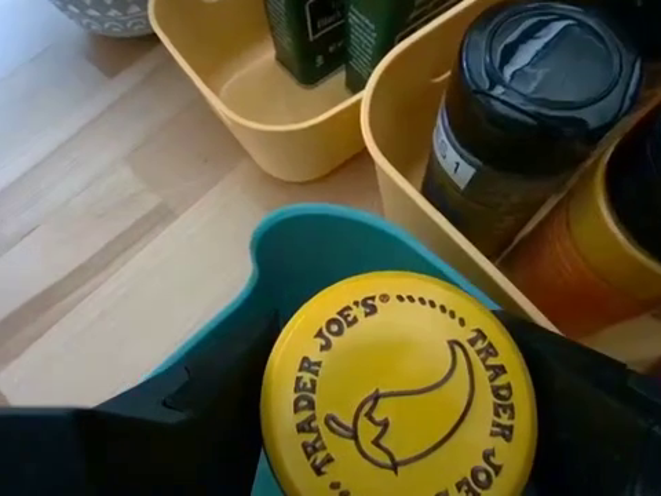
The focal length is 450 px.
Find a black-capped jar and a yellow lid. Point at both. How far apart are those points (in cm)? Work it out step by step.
Black-capped jar: pixel (543, 90), depth ≈ 10.6 cm
Yellow lid: pixel (400, 404), depth ≈ 7.2 cm
Offset in the image plane ≈ 7.5 cm
Depth offset = 10.6 - 7.2 = 3.4 cm
Straight-line distance = sqrt(offset in the image plane^2 + depth offset^2) = sqrt(7.5^2 + 3.4^2) = 8.2 cm
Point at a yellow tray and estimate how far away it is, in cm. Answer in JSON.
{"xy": [255, 102], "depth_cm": 23.3}
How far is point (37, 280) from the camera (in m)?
0.21
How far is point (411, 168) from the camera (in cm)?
19.9
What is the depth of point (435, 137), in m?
0.14
